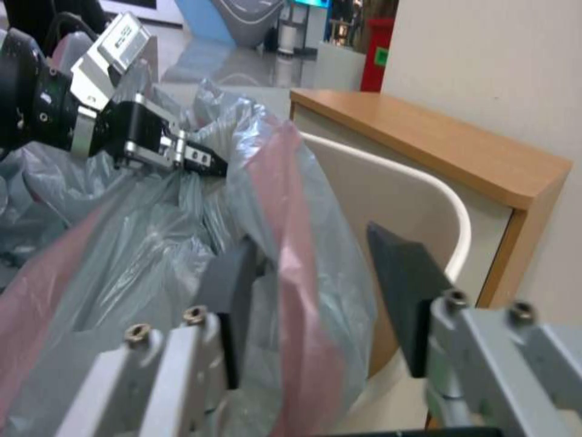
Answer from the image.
(1) From the viewpoint of this shot, is the point at (x=477, y=218) under 20 cm away?
Options: Yes | No
Solution: No
(2) Could you estimate how far the point at (x=456, y=34) is from the camera?
Options: 275.6 cm | 64.4 cm | 133.2 cm | 570.1 cm
Solution: 64.4 cm
(3) Find the distance between the point at (x=487, y=58) and the point at (x=501, y=254).
Options: 40.7 cm | 19.2 cm | 86.4 cm
Solution: 40.7 cm
(4) Figure out whether the point at (x=558, y=262) or the point at (x=342, y=85) is nearer the camera.
Options: the point at (x=342, y=85) | the point at (x=558, y=262)
Solution: the point at (x=558, y=262)
(5) Let me know how far beyond the point at (x=501, y=254) the point at (x=487, y=58) sits along the viewing direction.
Options: 15.4 cm | 25.2 cm
Solution: 25.2 cm
(6) What distance is the point at (x=335, y=79) from the camera at?
Options: 76.6 cm | 117.3 cm
Solution: 117.3 cm
